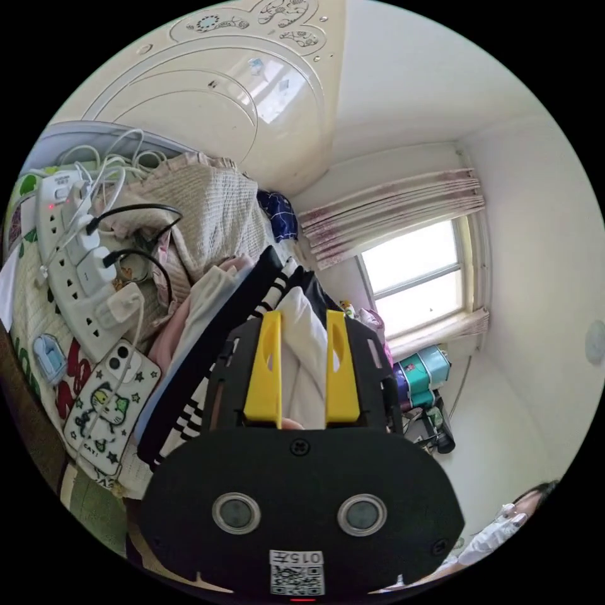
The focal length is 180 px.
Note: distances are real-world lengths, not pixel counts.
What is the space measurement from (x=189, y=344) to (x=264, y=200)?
1133 millimetres

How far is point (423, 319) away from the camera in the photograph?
240.3 centimetres

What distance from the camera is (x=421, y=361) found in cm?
208.8

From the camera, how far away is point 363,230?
166.2cm

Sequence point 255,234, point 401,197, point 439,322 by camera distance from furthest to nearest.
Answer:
point 439,322
point 401,197
point 255,234

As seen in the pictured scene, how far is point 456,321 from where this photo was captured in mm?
2149

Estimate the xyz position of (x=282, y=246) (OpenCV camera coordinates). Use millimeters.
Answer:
(-152, -444, 1229)

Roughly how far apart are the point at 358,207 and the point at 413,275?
1.238m

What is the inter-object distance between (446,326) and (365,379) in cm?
302.2

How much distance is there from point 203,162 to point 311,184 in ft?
5.292

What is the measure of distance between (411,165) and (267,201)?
166.6 centimetres

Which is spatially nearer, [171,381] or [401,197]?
[171,381]

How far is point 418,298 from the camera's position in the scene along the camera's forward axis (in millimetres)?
2280

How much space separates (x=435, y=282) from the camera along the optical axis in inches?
84.62

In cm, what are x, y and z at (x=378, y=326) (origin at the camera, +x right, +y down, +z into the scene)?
(69.0, 17.0, 154.3)

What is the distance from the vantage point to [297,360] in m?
0.200

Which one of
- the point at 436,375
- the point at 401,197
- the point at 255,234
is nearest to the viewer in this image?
the point at 255,234

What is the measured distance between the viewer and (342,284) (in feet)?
6.735

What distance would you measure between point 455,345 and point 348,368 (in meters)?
3.328

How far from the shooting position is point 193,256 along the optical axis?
0.938ft

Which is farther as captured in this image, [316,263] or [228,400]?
[316,263]

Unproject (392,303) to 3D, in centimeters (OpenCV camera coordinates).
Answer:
(127.1, -6.9, 235.4)
